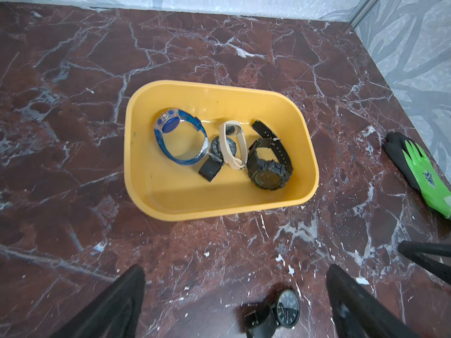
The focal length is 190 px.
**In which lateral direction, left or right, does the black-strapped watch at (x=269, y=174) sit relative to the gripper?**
From what I can see, right.

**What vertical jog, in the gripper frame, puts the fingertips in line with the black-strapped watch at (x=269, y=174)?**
Go 41 mm down.

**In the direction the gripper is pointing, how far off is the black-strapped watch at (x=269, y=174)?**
The black-strapped watch at (x=269, y=174): 174 mm.

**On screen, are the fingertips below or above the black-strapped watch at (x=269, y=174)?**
The fingertips appear below the black-strapped watch at (x=269, y=174) in the image.

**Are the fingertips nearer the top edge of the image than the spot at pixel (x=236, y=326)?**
Yes.

